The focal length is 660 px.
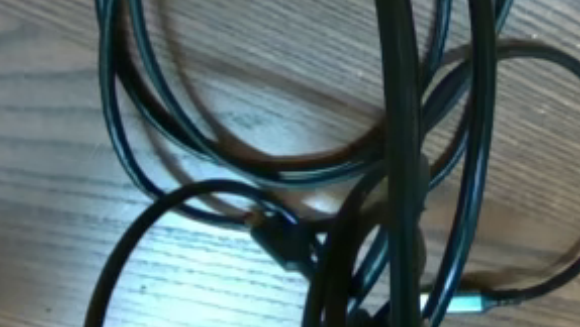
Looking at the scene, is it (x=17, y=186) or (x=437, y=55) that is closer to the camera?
(x=437, y=55)

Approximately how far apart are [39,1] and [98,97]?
36 millimetres

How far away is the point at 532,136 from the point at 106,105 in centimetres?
15.2

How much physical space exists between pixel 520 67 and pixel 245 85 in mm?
98

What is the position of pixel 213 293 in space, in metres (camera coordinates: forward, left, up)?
(0.278, 0.029, -0.052)

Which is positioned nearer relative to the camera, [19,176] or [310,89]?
[310,89]

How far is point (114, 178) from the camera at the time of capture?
0.255 m

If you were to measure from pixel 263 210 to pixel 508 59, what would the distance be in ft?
0.354

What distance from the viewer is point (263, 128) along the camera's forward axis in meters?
0.242

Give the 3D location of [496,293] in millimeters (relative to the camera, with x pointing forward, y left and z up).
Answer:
(268, -87, -55)

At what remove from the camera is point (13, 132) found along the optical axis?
0.249 metres

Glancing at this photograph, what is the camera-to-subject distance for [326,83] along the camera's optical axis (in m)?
0.232

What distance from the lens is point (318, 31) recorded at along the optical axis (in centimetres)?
22.4

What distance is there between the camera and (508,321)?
277 millimetres

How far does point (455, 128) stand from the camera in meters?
0.233

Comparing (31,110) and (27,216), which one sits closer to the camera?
(31,110)

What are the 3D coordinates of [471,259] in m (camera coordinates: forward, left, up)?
(0.263, -0.075, -0.040)

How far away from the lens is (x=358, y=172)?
248 mm

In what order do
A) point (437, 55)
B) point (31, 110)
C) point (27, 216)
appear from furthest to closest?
1. point (27, 216)
2. point (31, 110)
3. point (437, 55)

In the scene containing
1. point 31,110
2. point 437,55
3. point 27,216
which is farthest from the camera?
point 27,216

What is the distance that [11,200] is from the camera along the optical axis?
263 mm

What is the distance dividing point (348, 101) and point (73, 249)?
121mm

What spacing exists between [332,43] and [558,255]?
0.130 m
